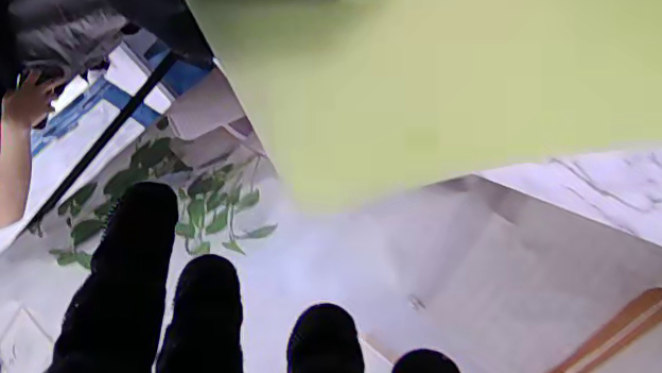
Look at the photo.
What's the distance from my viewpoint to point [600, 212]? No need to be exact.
Measured from the camera, point [600, 212] is 49 cm away.
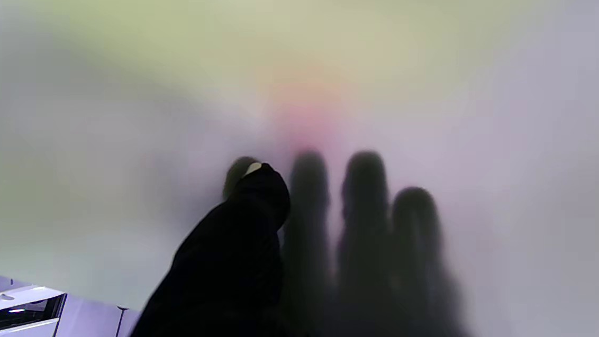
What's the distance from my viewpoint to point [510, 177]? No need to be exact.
Measured from the camera, point [510, 177] is 13 cm away.
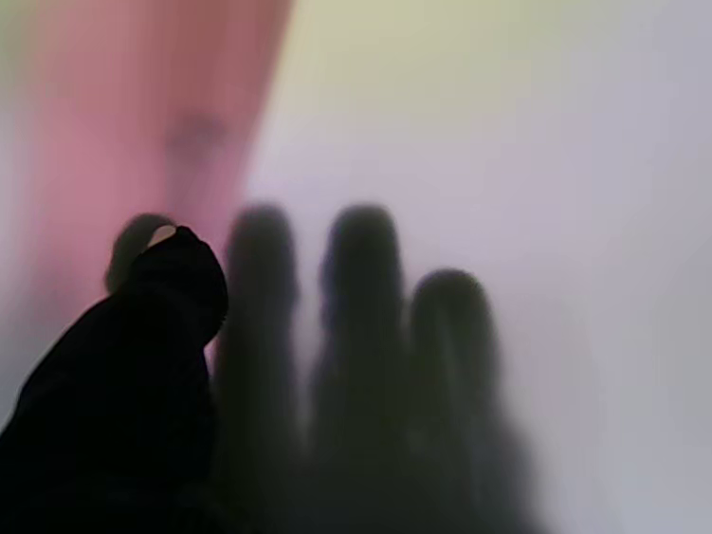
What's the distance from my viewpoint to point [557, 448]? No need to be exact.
Measured from the camera, point [557, 448] is 16 cm away.
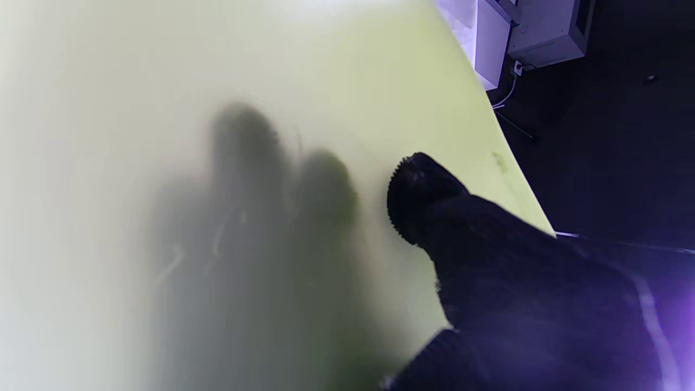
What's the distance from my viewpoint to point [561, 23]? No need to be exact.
Measured from the camera, point [561, 23] is 185 cm away.
